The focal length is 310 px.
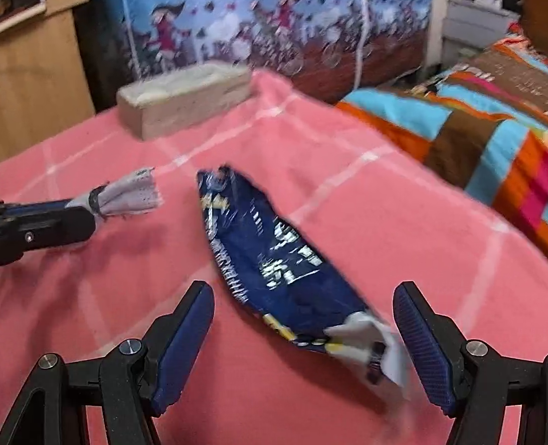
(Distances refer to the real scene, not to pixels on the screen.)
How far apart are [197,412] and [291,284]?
2.54 inches

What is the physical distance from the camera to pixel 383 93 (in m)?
0.46

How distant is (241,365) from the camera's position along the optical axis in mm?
111

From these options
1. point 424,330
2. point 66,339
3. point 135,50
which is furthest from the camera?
point 135,50

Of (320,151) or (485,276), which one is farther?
(320,151)

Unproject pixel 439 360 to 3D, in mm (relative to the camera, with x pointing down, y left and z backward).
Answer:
(36, -42, -66)

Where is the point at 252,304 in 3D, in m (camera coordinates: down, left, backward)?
(0.033, 0.009, -0.120)

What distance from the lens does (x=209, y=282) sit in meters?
0.14

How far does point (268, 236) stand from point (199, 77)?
217mm

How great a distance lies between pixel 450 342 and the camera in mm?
70

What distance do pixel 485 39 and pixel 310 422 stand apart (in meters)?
2.03

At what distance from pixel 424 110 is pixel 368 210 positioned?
32.7cm

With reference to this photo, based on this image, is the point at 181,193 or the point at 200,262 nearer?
the point at 200,262

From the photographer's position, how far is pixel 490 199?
345 millimetres

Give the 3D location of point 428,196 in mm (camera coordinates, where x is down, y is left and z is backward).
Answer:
(-16, -97, -177)

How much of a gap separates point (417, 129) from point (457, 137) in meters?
0.06

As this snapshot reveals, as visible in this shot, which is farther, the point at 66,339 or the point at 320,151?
the point at 320,151

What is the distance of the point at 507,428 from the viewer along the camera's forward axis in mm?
74

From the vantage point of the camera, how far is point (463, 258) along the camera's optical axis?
14.1cm

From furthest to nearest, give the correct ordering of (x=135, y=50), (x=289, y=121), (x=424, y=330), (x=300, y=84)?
(x=300, y=84) → (x=135, y=50) → (x=289, y=121) → (x=424, y=330)

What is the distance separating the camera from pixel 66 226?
0.13 m

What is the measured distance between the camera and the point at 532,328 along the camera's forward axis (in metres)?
0.10

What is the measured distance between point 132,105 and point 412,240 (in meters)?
0.25
